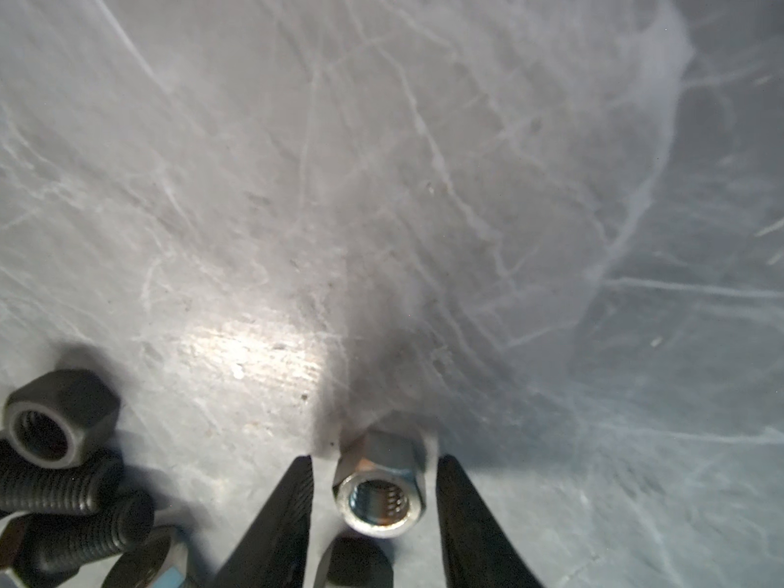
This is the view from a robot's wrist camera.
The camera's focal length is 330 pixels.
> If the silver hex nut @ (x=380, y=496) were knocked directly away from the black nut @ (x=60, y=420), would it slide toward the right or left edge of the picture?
right
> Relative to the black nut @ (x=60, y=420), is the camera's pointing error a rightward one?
yes
